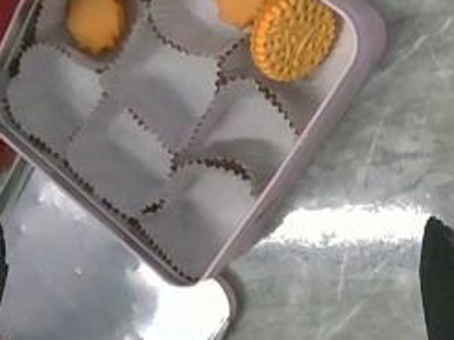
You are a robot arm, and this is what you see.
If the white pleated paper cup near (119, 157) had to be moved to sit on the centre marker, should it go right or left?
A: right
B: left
A
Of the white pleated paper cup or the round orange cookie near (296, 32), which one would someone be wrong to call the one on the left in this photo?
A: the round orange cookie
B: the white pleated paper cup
A
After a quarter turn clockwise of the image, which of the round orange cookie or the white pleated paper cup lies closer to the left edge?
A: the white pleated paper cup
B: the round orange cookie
A
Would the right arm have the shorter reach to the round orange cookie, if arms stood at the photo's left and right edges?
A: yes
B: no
A
